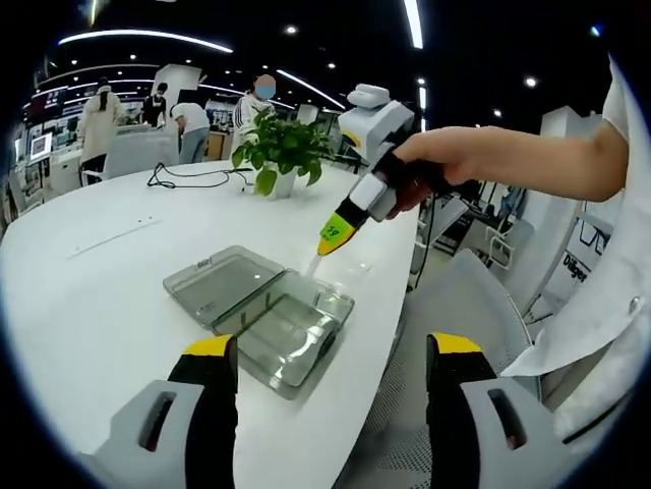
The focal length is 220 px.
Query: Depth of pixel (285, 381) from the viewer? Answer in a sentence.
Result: I'd estimate 0.16m.
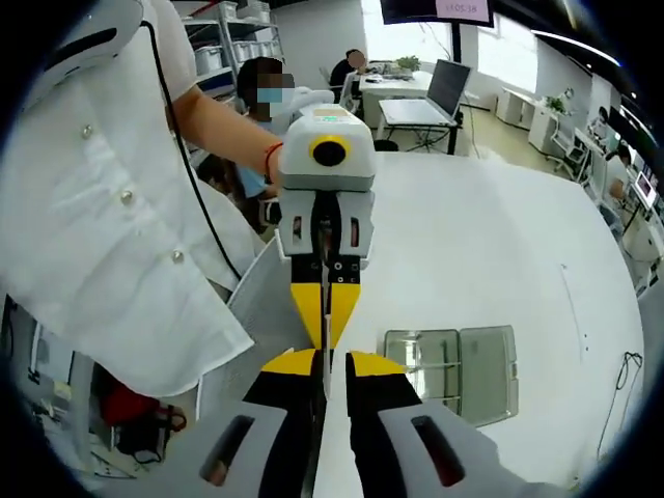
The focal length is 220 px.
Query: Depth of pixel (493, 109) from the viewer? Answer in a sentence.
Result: I'd estimate 2.98m.
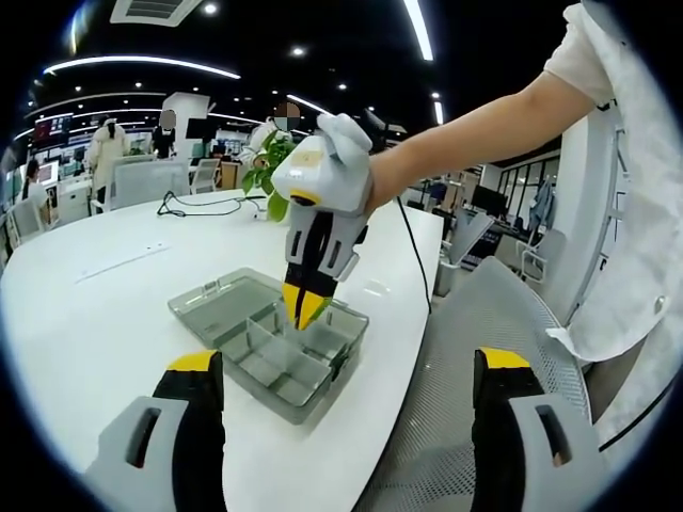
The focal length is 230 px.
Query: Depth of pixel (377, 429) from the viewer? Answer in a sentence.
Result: I'd estimate 0.18m.
